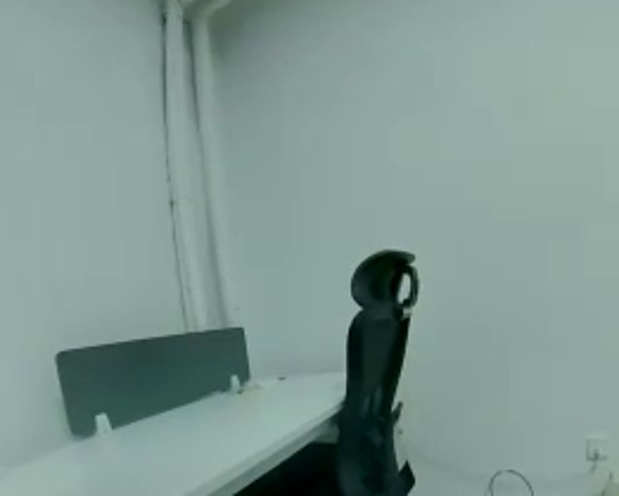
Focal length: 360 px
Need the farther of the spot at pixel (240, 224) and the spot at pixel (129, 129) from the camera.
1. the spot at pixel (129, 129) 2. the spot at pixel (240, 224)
2

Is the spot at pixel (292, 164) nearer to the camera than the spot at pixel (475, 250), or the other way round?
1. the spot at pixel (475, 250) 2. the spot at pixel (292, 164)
1

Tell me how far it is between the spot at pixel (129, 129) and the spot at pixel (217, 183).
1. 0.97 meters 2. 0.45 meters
2

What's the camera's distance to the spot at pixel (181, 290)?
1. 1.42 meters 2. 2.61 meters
1

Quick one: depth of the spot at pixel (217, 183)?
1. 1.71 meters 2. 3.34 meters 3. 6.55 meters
1

